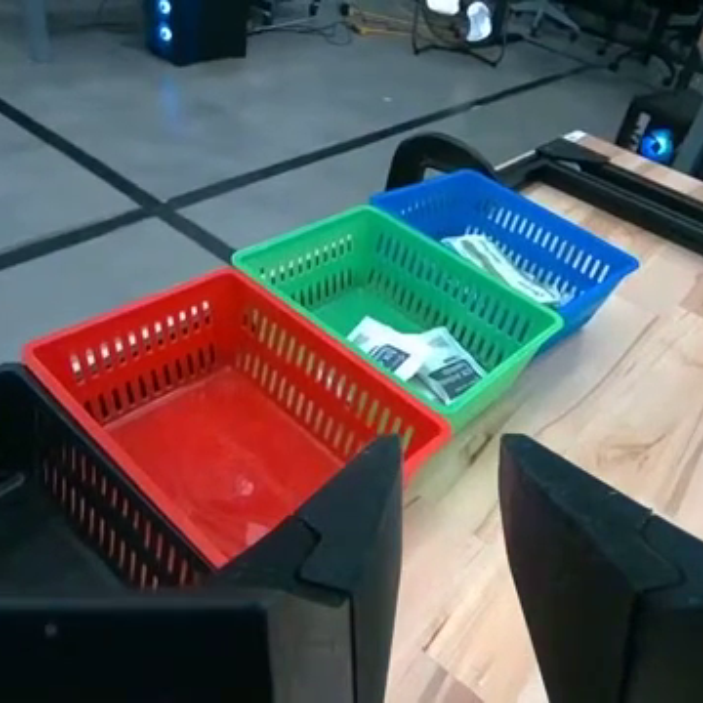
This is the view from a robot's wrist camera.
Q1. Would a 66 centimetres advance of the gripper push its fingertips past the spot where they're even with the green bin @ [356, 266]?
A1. yes

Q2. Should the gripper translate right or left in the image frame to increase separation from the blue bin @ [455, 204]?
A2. left

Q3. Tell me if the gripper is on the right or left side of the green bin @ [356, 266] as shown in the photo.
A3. right

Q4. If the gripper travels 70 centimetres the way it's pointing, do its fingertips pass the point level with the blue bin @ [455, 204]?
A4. yes

